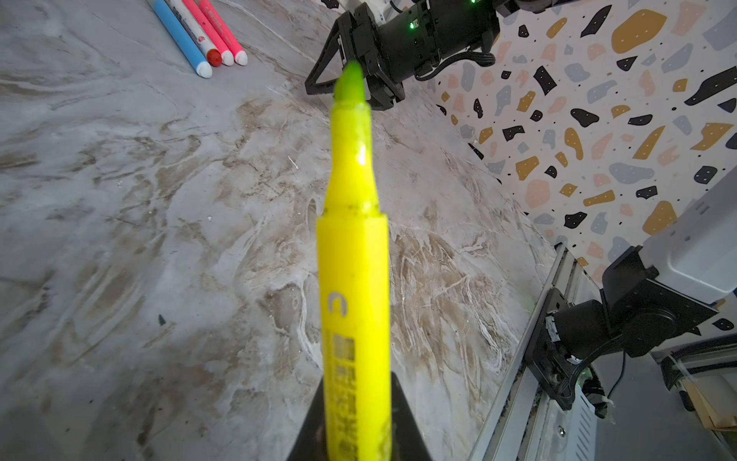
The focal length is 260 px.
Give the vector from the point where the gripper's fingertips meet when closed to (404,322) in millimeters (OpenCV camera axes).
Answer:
(39, 23, 158)

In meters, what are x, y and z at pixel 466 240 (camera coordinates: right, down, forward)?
(0.153, -0.002, 0.390)

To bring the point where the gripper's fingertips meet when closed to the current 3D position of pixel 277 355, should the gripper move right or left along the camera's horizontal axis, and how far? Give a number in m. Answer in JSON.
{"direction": "left", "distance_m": 0.060}

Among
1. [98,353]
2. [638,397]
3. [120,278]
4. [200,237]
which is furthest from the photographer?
[638,397]

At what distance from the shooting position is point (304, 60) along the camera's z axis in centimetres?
40.9

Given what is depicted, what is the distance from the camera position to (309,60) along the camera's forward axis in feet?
1.371

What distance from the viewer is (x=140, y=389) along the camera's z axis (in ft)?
0.455

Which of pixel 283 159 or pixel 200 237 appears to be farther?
pixel 283 159

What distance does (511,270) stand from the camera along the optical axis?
16.43 inches

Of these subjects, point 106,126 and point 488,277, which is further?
point 488,277

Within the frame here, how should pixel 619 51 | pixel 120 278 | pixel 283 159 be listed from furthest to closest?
1. pixel 619 51
2. pixel 283 159
3. pixel 120 278

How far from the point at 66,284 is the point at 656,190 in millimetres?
812

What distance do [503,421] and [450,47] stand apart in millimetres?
312

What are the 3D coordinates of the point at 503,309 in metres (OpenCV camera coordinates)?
(0.189, 0.085, 0.352)

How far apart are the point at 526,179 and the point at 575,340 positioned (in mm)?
402

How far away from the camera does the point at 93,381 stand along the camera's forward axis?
131 millimetres

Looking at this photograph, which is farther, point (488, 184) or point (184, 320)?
point (488, 184)

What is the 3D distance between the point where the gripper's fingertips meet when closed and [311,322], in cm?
11.9

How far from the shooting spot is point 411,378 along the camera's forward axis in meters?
0.226

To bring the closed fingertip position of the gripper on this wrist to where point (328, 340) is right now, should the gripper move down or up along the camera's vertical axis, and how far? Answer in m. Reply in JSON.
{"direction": "up", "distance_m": 0.032}

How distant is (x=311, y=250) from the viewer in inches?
9.40

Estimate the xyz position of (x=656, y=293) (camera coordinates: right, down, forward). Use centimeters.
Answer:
(30.1, 4.9, 26.7)

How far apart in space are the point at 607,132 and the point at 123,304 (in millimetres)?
762

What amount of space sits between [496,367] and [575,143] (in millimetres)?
515

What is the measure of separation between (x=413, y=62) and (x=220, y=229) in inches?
10.01

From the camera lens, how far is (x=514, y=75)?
584 millimetres

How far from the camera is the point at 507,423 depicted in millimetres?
82
